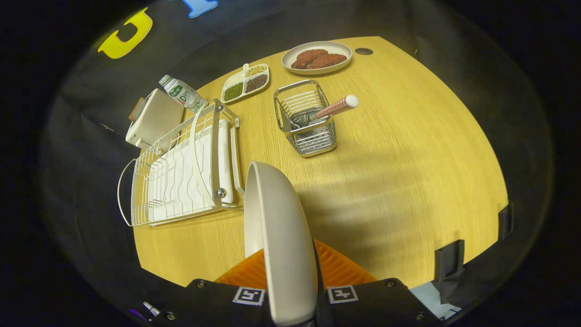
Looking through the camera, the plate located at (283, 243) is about 0.078 m away.
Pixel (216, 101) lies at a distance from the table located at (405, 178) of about 0.399 m.
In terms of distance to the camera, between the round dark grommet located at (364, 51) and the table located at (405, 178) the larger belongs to the round dark grommet.
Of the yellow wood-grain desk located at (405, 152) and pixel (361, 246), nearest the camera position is pixel (361, 246).
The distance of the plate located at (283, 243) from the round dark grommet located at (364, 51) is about 0.595 m.
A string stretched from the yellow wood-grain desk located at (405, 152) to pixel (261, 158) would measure 0.266 m.
